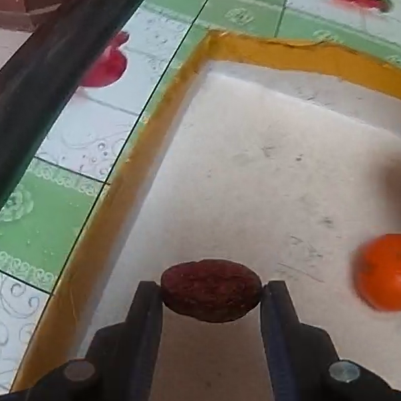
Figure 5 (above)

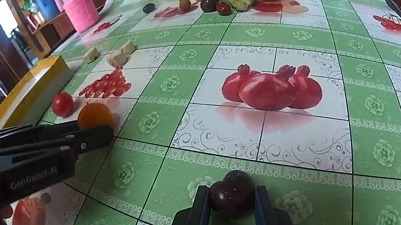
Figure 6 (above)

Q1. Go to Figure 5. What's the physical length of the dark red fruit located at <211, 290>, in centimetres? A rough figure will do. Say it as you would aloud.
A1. Three centimetres.

